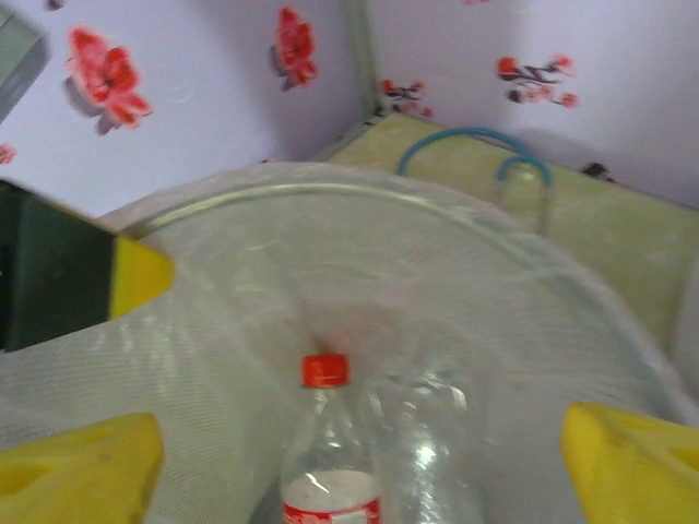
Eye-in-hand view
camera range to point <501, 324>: 164 mm.
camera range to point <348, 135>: 745 mm.
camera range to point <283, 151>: 726 mm.
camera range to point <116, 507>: 78 mm.
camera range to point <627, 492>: 72 mm.
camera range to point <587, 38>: 470 mm.
